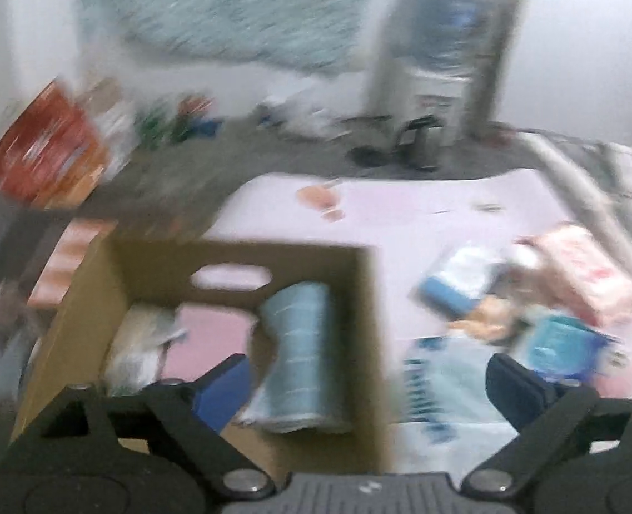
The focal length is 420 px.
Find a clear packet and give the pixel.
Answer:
[140,345]

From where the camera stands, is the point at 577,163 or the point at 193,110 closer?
the point at 577,163

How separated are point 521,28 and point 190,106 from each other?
62.68 inches

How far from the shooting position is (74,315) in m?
0.346

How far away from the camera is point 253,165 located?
5.271 ft

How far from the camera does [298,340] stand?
0.397 meters

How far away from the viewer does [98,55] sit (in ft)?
4.935

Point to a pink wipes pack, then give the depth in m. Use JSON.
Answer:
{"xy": [581, 272], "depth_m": 0.494}

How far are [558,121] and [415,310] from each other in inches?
81.18

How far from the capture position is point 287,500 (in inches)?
2.21

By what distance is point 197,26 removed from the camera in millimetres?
1519

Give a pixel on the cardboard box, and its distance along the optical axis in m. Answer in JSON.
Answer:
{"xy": [370, 328], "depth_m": 0.349}

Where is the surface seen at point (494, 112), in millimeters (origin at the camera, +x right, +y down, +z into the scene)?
(852, -714, 1815)

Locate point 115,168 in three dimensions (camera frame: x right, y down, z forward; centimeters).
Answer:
(-79.6, -34.5, 148.5)

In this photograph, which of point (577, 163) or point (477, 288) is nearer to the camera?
point (477, 288)

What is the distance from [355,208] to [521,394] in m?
0.566

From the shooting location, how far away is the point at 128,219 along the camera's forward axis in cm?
132.2

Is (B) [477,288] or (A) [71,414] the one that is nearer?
(A) [71,414]

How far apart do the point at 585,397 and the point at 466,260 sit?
495mm

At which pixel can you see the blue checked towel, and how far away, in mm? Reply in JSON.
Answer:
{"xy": [301, 356], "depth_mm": 385}

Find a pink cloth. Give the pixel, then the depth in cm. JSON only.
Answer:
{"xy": [209, 334], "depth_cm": 41.3}

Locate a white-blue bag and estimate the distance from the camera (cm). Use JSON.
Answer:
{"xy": [453, 384], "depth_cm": 33.2}

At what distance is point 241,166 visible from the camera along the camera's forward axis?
5.215 feet
